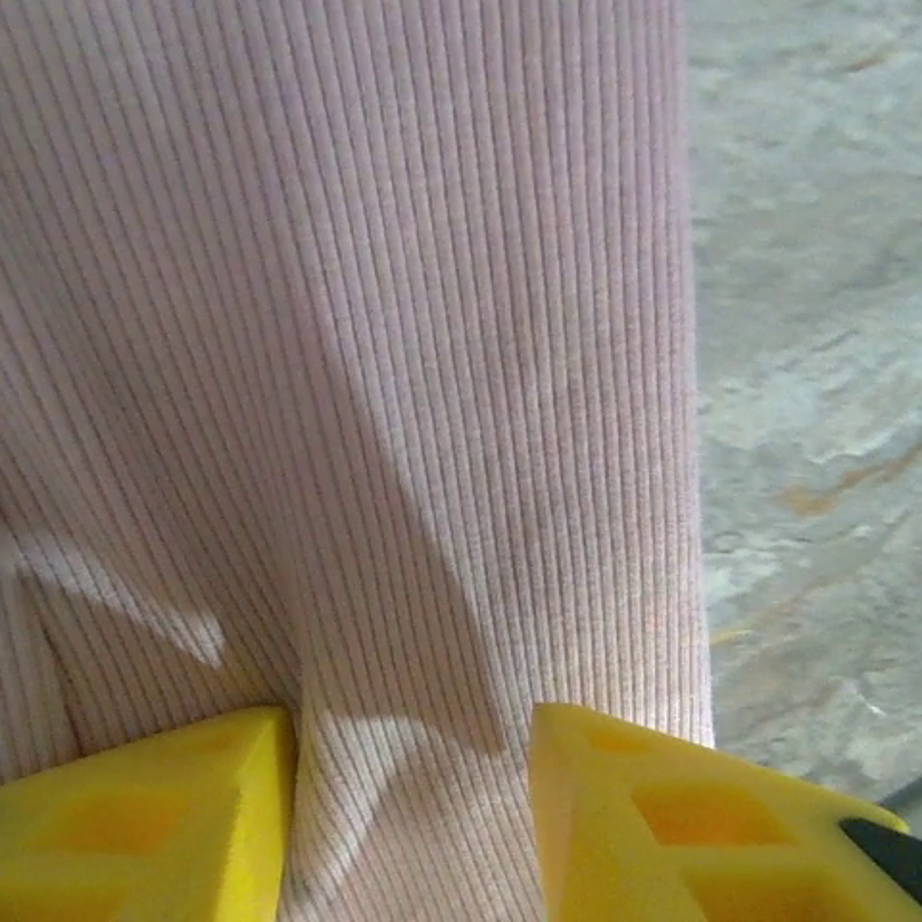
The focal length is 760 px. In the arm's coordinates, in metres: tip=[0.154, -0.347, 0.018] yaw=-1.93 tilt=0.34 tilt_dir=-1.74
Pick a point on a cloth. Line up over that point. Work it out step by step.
Cloth: at (231, 360)
Where the gripper would land: (407, 745)
Error right in the picture ≈ -0.017 m
Error up in the picture ≈ 0.050 m
Picture right, in the arm's axes = (cos(yaw), sin(yaw)) = (cos(-1.93), sin(-1.93)) = (-0.352, -0.936)
Picture up, in the arm's axes = (-sin(yaw), cos(yaw)) = (0.936, -0.352)
Move = error right · picture right + error up · picture up = -0.017 · (-0.352, -0.936) + 0.050 · (0.936, -0.352) = (0.053, -0.002) m
Target = tip + move = (0.154, -0.347) + (0.053, -0.002) = (0.207, -0.349) m
Distance to move = √(0.053² + (-0.002)²) = 0.053 m
Lined up to begin with (within 0.02 m)? 0.053 ≥ 0.02, so no
